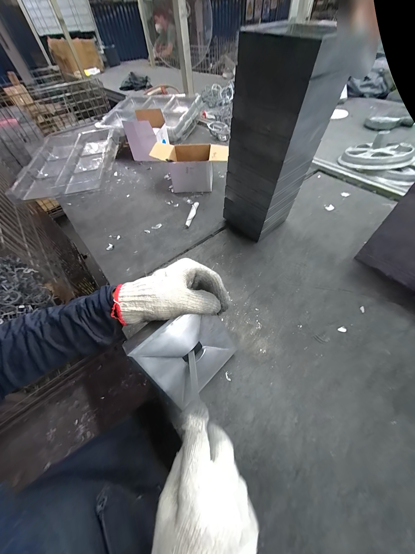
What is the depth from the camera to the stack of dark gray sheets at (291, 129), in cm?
41.8
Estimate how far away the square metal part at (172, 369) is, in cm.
28.9
